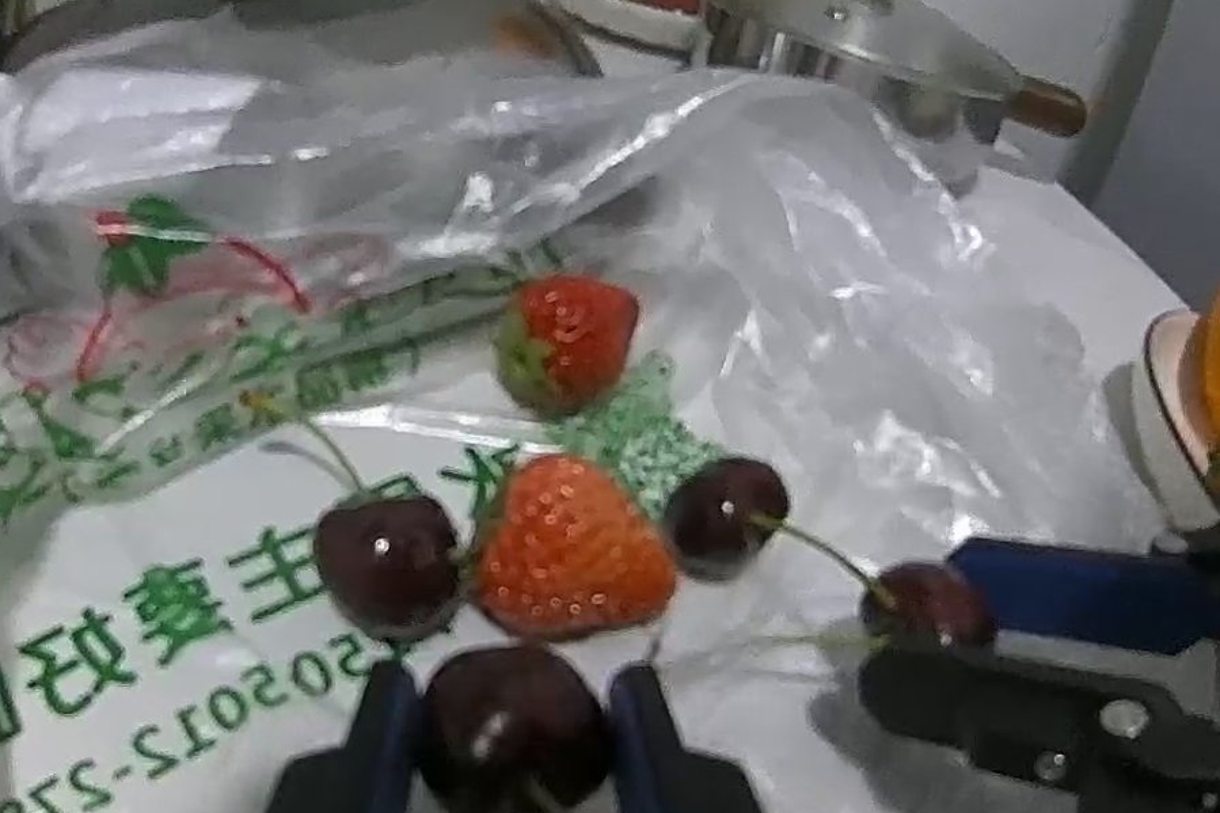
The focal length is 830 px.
Let me know whether the strawberry at pixel (576,558) exceeds 2 cm in width. Reply YES or NO.
=> YES
What is the distance between the strawberry at pixel (576,558) and the wooden handle at pixel (1042,105), measured point to point? Roughly is fine.
=> roughly 39 cm
Camera-wise, the strawberry at pixel (576,558) or the wooden handle at pixel (1042,105), which is closer?
=> the strawberry
